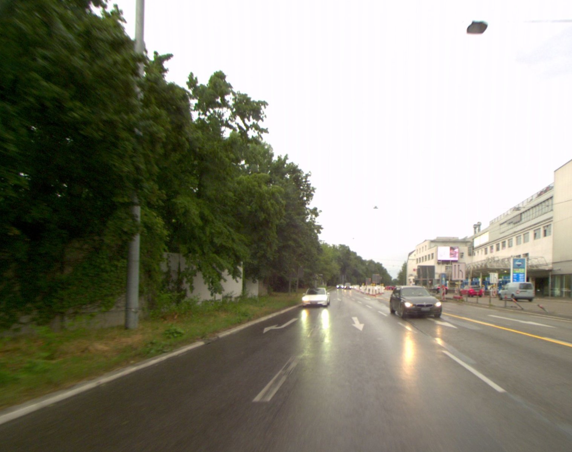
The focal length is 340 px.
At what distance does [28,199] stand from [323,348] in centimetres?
789

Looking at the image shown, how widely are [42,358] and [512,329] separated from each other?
12.9m

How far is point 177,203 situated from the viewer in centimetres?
1588

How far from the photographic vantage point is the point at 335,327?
12860mm

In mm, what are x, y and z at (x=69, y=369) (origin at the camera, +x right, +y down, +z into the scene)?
(-3797, 2620, 6569)

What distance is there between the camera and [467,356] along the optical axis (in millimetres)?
6750

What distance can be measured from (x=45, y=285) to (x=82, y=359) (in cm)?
408

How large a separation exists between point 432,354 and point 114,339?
27.0 feet

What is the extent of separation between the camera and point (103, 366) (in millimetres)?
7142

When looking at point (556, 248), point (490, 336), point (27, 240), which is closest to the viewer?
point (490, 336)

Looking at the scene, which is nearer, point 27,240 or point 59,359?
point 59,359

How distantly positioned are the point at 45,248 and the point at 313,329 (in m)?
8.05

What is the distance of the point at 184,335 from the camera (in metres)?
10.6

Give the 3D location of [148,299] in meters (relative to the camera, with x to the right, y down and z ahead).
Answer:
(-4.80, 2.76, 13.19)

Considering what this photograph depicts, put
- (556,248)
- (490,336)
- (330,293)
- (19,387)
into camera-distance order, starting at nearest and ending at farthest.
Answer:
(19,387) < (490,336) < (330,293) < (556,248)

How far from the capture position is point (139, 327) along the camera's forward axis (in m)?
11.1

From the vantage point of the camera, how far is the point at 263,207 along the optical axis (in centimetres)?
2099

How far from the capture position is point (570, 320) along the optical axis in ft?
39.9

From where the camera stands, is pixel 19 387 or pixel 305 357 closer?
pixel 19 387

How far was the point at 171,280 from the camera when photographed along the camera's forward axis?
1818 centimetres

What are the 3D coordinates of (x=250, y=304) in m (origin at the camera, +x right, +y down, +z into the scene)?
(-2.18, 5.14, 22.55)

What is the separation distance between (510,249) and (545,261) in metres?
16.3

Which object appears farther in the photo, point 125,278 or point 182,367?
point 125,278
